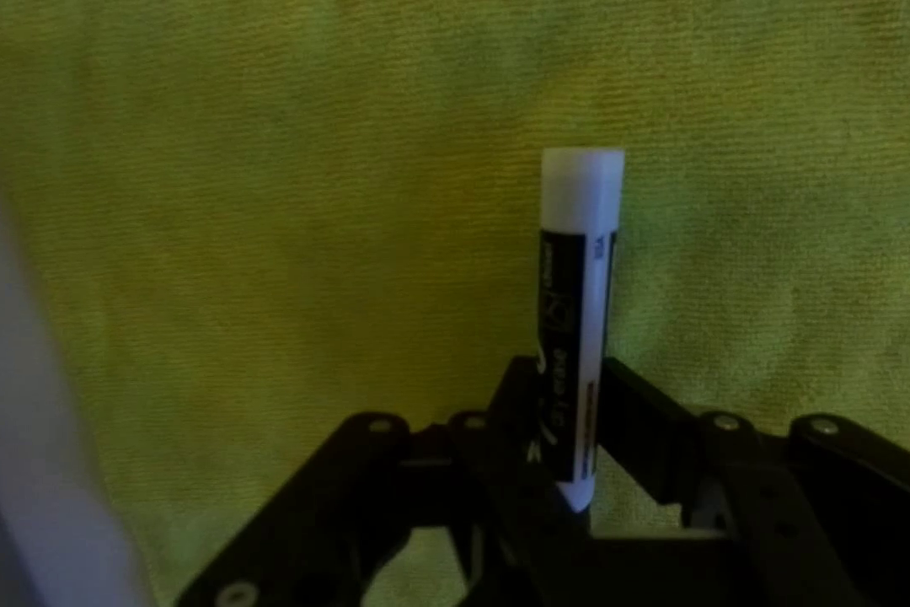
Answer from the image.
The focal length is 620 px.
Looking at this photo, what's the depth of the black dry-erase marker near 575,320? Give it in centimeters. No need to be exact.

15 cm.

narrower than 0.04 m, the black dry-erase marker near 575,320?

Yep.

